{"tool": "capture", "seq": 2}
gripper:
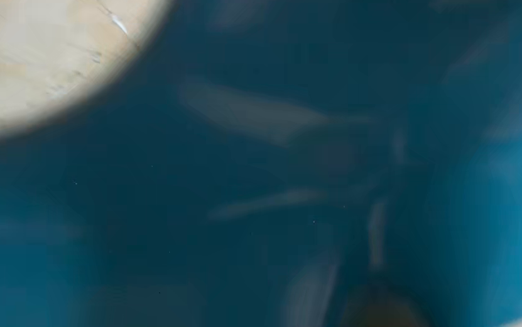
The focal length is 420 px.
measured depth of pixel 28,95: 20.6 cm
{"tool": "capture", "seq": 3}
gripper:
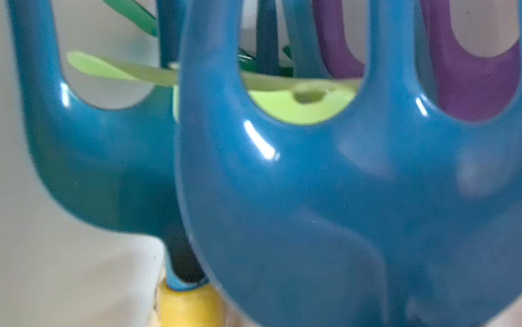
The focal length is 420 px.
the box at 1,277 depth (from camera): 13.9 cm
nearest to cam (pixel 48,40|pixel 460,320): pixel 460,320
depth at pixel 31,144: 12.1 cm
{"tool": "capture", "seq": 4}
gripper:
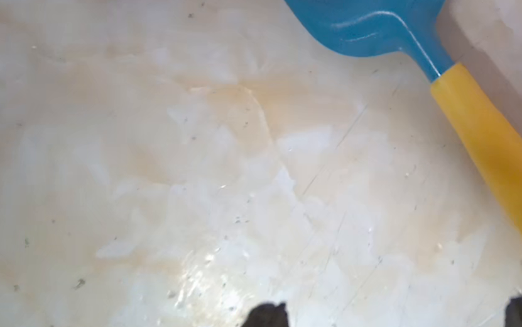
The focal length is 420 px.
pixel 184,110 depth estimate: 21.4 cm
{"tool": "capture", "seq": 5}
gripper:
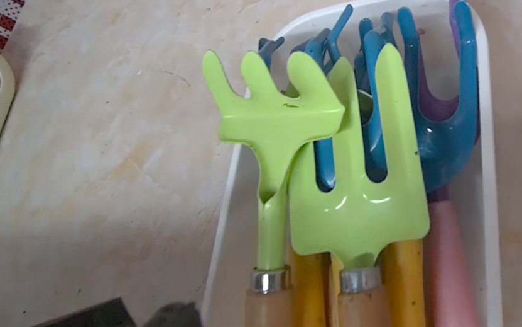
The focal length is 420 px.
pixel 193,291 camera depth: 37.0 cm
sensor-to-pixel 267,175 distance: 23.2 cm
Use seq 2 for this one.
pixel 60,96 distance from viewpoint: 21.1 cm
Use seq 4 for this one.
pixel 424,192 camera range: 17.7 cm
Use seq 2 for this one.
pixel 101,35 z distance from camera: 21.1 cm
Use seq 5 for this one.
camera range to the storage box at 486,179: 18.0 cm
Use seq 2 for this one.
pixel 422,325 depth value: 7.4 cm
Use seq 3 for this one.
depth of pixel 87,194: 12.5 cm
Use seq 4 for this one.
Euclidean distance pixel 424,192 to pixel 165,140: 12.1 cm
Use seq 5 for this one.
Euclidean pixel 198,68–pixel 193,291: 19.5 cm
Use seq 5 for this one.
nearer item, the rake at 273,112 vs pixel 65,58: the rake at 273,112
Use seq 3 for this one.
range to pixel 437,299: 7.3 cm
